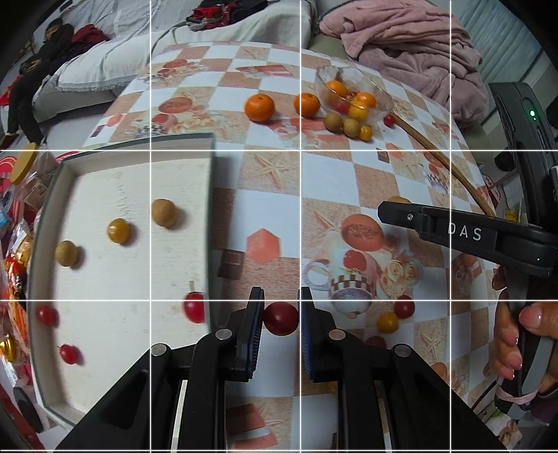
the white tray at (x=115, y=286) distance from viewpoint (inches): 5.8
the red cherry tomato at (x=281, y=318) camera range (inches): 4.3
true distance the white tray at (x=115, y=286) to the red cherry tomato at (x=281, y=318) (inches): 6.0
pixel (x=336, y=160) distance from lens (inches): 9.5
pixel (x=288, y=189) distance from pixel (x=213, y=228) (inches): 3.3
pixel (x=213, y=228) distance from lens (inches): 7.4
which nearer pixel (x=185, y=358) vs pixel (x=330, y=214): pixel (x=185, y=358)
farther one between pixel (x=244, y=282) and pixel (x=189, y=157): pixel (x=189, y=157)
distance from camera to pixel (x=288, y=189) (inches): 8.5
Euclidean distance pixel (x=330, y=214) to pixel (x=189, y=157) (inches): 6.3
